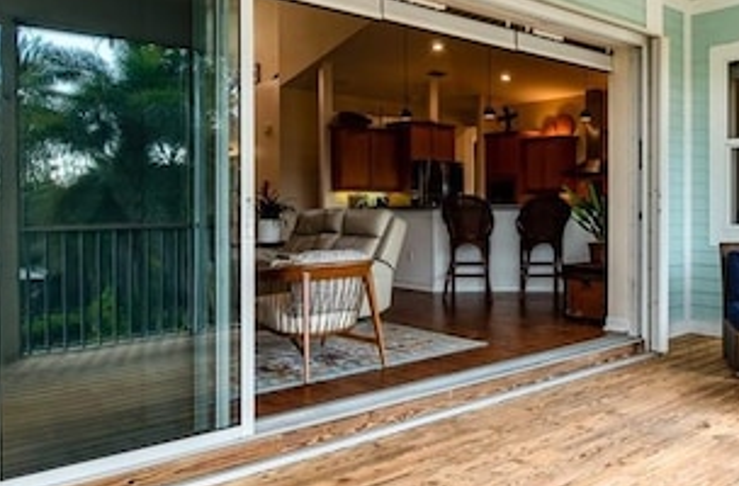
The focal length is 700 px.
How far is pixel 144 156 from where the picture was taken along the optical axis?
3019mm

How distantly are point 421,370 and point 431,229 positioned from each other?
3954 millimetres

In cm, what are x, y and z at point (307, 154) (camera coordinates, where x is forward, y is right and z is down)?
(1046, -83, -131)

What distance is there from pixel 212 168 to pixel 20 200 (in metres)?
0.71

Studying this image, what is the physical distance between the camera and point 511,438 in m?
3.43

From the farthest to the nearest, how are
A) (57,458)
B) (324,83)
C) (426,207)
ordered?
(324,83) > (426,207) > (57,458)

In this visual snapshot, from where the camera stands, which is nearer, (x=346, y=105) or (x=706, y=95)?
(x=706, y=95)

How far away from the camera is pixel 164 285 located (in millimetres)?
3094

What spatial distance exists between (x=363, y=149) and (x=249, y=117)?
653 centimetres

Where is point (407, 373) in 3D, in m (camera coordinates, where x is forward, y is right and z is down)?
(4.39, 0.26, 0.79)

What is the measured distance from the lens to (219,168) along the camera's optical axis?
3.17 meters

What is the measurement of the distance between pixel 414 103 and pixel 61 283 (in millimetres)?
7700

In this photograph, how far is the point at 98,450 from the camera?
3.00 m

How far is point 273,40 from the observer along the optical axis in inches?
363

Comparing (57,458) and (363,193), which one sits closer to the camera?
(57,458)

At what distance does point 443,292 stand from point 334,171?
2.63 meters

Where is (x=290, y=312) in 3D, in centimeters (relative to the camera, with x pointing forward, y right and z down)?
(428, -42, 39)

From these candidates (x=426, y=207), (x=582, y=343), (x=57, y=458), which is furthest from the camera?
(x=426, y=207)

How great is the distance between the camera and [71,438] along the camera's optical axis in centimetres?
296

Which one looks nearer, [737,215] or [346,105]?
[737,215]

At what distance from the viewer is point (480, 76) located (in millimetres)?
9713

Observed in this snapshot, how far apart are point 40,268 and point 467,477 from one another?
184 centimetres

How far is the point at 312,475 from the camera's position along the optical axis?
10.3 feet
